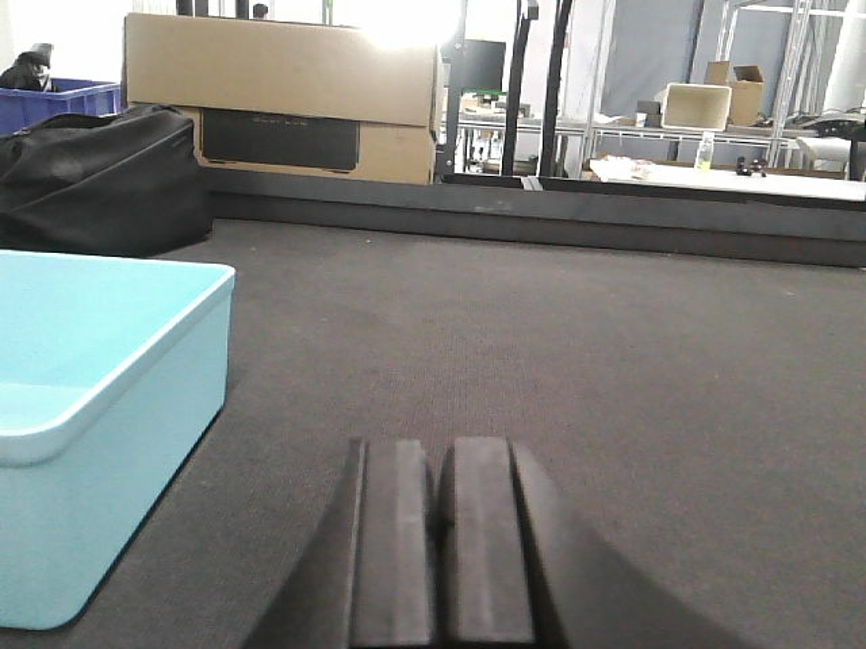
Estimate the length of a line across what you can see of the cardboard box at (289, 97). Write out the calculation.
Physical span ≈ 48.6 cm
Endpoints: (123, 83), (440, 110)
Apparent span = sqrt((440 - 123)^2 + (110 - 83)^2) = 318 px
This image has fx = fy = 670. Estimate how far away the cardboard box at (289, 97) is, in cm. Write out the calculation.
Depth = focal length * physical span / apparent span = 670 * 48.6 / 318 = 102.4 cm
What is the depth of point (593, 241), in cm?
105.4
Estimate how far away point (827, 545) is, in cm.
38.2
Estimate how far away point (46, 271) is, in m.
0.471
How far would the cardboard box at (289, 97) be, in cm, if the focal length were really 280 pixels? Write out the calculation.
Depth = focal length * physical span / apparent span = 280 * 48.6 / 318 = 42.8 cm
